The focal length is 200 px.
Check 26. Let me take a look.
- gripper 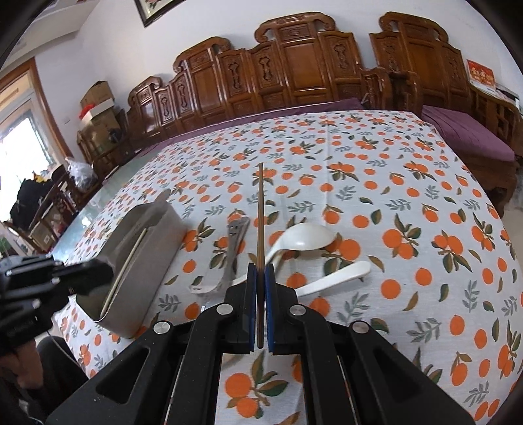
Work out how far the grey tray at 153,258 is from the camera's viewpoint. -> about 23.3 cm
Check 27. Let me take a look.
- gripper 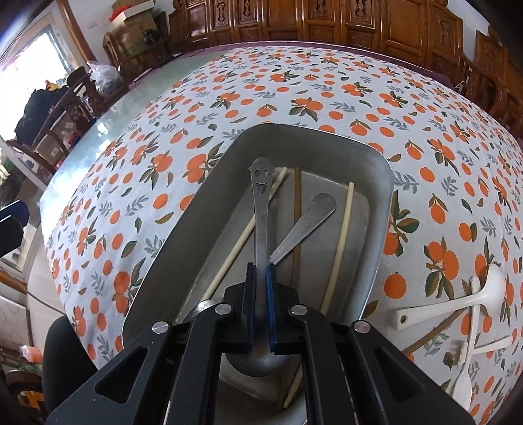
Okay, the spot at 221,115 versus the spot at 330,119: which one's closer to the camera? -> the spot at 330,119
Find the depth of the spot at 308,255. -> about 15.1 cm
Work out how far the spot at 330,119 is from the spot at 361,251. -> about 17.3 cm
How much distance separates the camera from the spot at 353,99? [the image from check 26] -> about 92.3 cm
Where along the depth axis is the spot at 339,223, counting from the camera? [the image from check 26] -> about 23.2 cm
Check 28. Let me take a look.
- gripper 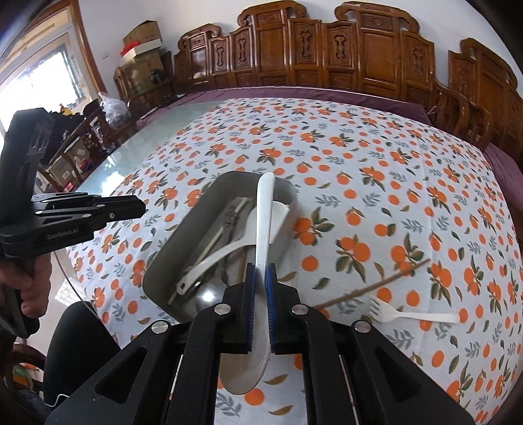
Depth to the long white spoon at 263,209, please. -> about 13.7 cm
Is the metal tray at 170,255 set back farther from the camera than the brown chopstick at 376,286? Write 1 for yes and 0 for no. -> 1
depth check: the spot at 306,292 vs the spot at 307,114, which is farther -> the spot at 307,114
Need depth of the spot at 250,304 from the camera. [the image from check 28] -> about 8.5 cm
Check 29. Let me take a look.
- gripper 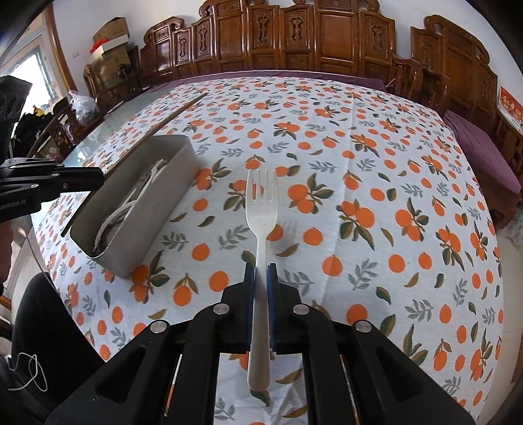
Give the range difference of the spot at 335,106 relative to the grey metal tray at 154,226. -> about 15.4 cm
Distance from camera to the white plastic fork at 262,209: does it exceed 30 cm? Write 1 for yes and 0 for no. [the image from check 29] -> 0
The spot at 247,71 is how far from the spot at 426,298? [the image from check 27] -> about 48.7 cm
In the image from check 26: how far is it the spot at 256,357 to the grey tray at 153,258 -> about 17.6 cm
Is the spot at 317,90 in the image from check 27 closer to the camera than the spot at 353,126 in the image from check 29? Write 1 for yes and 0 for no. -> 1
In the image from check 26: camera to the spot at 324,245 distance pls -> about 19.6 cm
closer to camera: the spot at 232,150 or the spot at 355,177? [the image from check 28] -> the spot at 355,177
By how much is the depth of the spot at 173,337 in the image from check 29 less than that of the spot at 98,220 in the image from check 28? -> 5.5 cm
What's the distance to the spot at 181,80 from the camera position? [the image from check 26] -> about 121.3 cm
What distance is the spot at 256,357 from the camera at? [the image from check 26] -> about 14.9 cm
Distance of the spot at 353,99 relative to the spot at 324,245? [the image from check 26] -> about 113.2 cm
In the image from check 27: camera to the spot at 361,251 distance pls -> about 14.4 cm
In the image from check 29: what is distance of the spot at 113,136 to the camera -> about 48.6 cm
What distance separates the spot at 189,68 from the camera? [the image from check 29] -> about 120.0 cm
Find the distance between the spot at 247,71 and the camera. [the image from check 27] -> about 35.3 cm
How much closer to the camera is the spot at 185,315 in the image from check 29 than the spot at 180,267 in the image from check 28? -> 8.1 cm
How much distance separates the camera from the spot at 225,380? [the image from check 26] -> about 13.7 cm
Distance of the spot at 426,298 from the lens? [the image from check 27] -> about 11.4 cm
